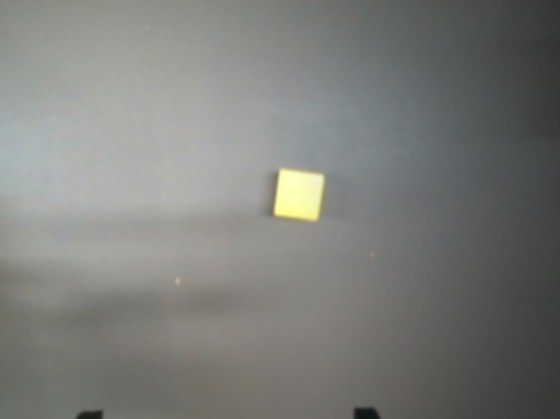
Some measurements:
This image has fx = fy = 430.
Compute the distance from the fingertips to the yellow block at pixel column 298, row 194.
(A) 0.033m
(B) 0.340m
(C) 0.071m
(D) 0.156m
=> B
